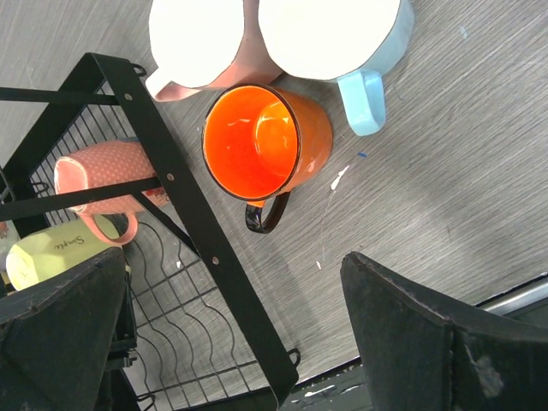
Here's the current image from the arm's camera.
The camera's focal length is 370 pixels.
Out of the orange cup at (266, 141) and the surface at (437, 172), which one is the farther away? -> The orange cup at (266, 141)
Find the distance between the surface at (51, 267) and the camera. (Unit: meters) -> 0.367m
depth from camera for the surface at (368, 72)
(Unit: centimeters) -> 23.1cm
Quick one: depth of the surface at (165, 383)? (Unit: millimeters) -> 484mm
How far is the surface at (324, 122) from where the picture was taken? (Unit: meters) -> 0.320m
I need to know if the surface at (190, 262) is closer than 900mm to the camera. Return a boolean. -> True
